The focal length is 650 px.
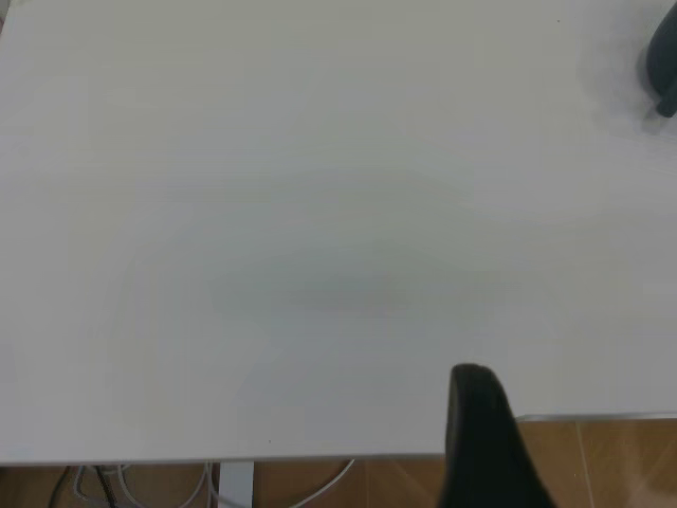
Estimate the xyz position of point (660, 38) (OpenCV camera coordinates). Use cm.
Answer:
(24.7, -17.5, 51.3)

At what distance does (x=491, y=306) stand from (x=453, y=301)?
2.7cm

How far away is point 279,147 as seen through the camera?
0.519m

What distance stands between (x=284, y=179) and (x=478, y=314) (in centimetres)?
18.2

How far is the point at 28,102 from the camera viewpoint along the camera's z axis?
537 mm

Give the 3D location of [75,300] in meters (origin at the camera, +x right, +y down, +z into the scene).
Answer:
(-0.193, 0.027, 0.466)

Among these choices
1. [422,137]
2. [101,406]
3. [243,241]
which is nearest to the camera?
[101,406]

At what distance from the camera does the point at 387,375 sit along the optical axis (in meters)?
0.443

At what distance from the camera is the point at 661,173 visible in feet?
1.669

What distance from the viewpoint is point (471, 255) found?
480mm

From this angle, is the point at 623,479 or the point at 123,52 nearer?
the point at 123,52

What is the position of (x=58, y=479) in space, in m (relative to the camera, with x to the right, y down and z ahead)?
(-0.495, 0.377, 1.129)

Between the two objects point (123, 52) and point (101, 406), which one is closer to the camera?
point (101, 406)

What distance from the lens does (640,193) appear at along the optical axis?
0.501 meters

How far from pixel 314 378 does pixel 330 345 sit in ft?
0.083

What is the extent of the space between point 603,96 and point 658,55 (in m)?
0.049

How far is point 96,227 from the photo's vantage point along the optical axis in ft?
1.608

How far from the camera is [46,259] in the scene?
0.479 metres

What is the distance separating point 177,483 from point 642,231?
90.0cm

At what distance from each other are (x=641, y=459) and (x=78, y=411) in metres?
1.024

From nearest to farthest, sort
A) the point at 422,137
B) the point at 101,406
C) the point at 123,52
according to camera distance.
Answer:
the point at 101,406 → the point at 422,137 → the point at 123,52

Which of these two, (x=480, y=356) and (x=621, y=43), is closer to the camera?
(x=480, y=356)

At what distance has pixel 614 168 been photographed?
0.510m
